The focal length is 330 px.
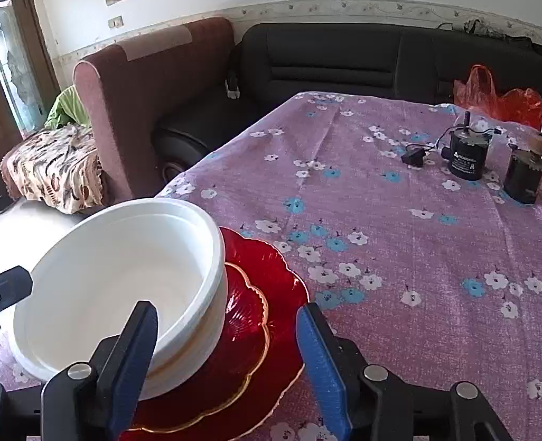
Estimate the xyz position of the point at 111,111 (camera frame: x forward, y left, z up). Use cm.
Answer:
(114.6, 63.4, 44.6)

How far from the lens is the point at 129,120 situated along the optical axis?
1241mm

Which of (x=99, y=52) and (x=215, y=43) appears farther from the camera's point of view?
(x=215, y=43)

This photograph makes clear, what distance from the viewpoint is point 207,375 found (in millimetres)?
203

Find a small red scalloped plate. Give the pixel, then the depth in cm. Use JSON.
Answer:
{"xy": [246, 319], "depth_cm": 23.6}

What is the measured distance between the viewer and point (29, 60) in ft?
7.194

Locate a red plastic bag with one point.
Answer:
[498,101]

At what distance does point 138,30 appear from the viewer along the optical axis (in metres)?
1.975

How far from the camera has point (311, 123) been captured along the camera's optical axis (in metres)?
0.577

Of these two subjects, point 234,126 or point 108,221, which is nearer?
point 108,221

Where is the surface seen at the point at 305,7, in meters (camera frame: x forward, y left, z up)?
(1.497, -0.229, 1.155)

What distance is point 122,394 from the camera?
0.069 m

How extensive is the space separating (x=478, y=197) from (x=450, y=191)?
0.136ft

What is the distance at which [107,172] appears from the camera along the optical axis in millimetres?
1373

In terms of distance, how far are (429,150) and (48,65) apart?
341.2 cm

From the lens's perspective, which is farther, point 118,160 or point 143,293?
point 118,160

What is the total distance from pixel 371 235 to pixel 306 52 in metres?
1.387

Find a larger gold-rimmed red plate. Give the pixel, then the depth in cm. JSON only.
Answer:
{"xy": [278, 277], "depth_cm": 24.7}

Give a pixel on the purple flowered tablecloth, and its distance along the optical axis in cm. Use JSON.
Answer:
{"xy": [442, 282], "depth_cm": 27.2}

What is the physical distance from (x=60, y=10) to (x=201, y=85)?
2.044m

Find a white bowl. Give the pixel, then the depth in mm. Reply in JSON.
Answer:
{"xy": [125, 272], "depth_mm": 230}

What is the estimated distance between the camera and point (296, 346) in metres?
0.199
